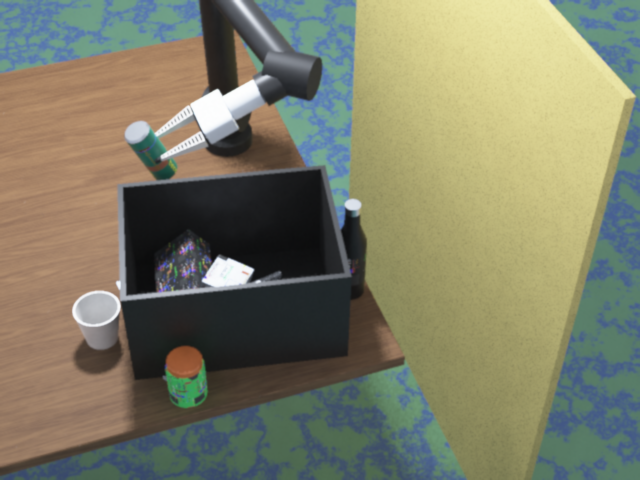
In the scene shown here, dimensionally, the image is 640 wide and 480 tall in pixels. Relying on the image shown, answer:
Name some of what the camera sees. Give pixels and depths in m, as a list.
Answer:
- can (150, 150): 2.032 m
- cup (97, 314): 2.040 m

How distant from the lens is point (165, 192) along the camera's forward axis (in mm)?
2043

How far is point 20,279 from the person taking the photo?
2.146 meters

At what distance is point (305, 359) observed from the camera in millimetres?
2002

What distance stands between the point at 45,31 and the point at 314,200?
265.7 centimetres

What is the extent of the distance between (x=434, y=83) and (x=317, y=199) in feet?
1.735

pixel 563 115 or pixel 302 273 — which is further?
pixel 302 273

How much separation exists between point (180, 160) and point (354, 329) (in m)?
0.627

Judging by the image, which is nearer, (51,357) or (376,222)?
(51,357)

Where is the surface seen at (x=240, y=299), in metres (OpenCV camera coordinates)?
(-0.139, 0.104, 1.857)

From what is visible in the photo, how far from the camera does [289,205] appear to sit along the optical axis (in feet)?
6.943

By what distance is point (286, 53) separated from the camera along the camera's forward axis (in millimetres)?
2036

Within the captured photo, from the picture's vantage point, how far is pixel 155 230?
6.920 feet

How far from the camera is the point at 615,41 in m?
4.384

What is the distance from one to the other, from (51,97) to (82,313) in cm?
76.4

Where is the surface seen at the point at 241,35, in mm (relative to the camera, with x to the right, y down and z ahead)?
(-153, -400, 2081)

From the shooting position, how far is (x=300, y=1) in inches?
180.07

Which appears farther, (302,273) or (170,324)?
(302,273)
